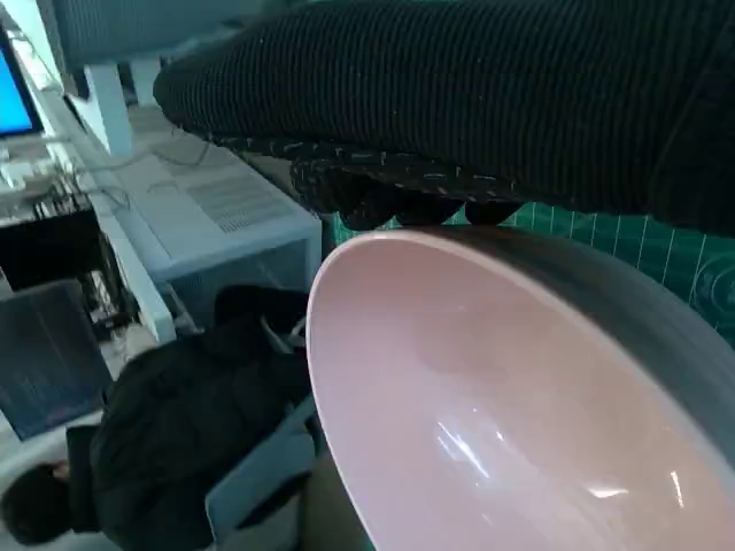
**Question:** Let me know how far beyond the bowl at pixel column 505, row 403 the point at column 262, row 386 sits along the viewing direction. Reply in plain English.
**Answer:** The distance from the camera to the point at column 262, row 386 exceeds that to the bowl at pixel column 505, row 403 by 83.5 centimetres.

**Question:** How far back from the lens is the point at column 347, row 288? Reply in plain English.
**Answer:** Seen from the camera, the point at column 347, row 288 lies at a depth of 12.5 centimetres.

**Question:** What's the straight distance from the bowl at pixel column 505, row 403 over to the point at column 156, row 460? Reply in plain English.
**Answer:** As the crow flies, the bowl at pixel column 505, row 403 to the point at column 156, row 460 is 92.2 centimetres.

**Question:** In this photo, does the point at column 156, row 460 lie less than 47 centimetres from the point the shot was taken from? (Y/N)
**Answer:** N.

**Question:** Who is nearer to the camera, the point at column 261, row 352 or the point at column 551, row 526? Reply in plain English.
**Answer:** When the point at column 261, row 352 and the point at column 551, row 526 are compared by distance to the camera, the closer is the point at column 551, row 526.

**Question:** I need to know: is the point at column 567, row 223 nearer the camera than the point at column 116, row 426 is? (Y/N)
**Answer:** Y.

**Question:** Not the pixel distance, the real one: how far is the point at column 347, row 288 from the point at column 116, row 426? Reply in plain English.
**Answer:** The direct distance between the point at column 347, row 288 and the point at column 116, row 426 works out to 97.4 centimetres.

